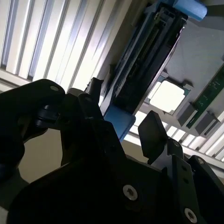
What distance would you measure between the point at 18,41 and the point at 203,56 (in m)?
0.258

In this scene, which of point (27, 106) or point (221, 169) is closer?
point (27, 106)

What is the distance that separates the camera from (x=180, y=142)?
1.102 ft

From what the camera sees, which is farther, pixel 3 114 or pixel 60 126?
pixel 60 126

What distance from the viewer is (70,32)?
25.1 centimetres

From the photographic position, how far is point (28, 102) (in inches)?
3.30

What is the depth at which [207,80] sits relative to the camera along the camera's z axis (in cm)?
26.9

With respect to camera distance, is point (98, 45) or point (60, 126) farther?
point (98, 45)

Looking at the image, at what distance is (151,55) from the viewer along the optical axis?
0.374 ft

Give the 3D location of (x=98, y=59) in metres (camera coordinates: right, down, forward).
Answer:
(-0.020, -0.076, 0.267)

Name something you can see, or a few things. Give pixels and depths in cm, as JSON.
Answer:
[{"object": "blue-framed strip", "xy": [147, 51], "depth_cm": 11.4}]

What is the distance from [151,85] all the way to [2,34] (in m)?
0.237

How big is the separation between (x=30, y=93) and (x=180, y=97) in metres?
0.230

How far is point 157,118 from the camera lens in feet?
0.455

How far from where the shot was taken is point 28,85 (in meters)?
0.095

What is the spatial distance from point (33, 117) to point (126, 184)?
0.180 feet

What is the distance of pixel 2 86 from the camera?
0.292 metres

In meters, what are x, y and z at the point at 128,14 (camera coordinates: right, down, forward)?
(0.021, -0.126, 0.237)
